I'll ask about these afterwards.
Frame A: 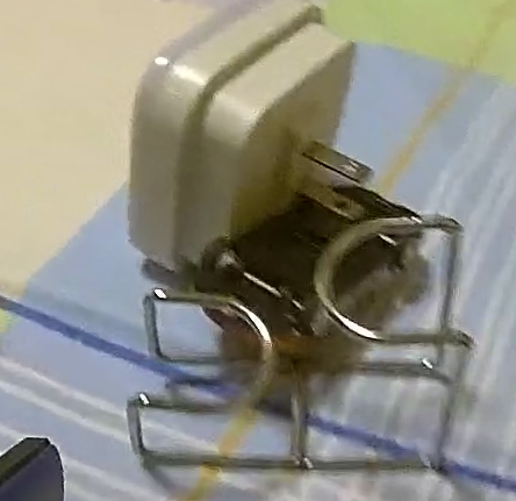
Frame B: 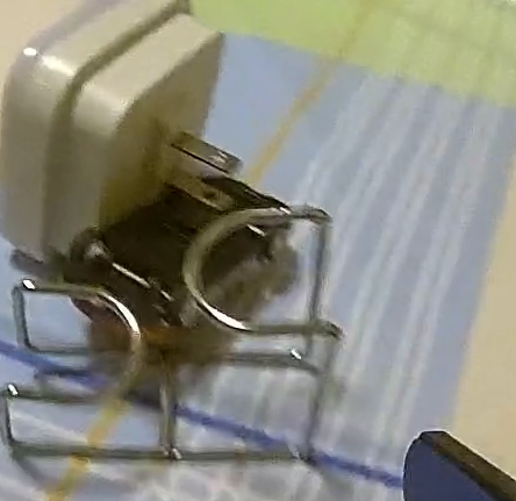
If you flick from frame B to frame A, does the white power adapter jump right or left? right
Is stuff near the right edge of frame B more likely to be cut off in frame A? yes
